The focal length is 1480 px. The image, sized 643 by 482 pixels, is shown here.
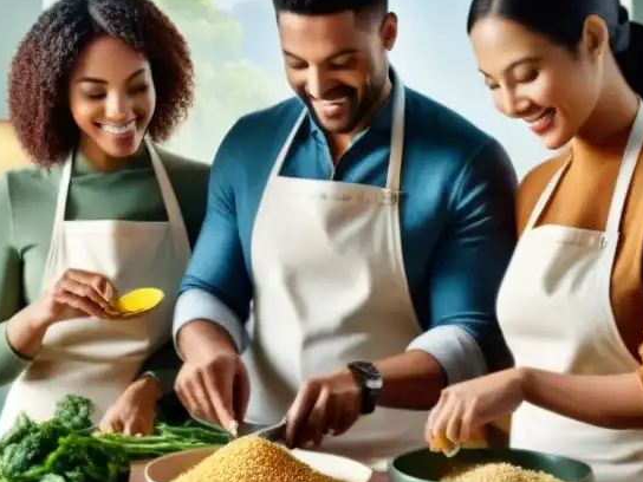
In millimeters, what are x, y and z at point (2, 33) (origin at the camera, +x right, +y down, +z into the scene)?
(-897, -584, 4149)

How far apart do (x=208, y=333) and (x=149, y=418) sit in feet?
0.71

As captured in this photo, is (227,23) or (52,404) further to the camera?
(227,23)

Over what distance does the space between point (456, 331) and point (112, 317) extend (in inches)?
24.9

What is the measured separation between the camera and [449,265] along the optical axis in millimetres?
2670

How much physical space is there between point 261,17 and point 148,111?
1.75m

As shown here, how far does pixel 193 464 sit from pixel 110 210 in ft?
3.03

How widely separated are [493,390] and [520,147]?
259cm

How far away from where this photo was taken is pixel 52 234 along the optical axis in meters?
2.95

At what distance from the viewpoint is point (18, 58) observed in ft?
9.53

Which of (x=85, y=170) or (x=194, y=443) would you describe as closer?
(x=194, y=443)

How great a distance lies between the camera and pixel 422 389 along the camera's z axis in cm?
250

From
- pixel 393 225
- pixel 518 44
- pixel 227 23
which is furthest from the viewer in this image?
pixel 227 23

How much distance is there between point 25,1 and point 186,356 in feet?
6.14

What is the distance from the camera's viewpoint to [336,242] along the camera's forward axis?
2.71 metres

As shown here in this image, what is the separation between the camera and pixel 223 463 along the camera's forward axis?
2.03 metres

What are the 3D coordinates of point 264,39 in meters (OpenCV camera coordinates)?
(-0.18, -0.62, 4.56)

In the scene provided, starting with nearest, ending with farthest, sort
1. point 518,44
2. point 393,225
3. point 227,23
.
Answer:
point 518,44 < point 393,225 < point 227,23

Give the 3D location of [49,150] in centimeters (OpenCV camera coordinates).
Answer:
(-54, -18, 293)

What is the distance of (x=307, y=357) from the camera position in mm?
2755

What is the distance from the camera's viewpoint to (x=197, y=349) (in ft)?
8.47

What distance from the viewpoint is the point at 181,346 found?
2650 millimetres

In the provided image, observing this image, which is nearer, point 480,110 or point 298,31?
point 298,31
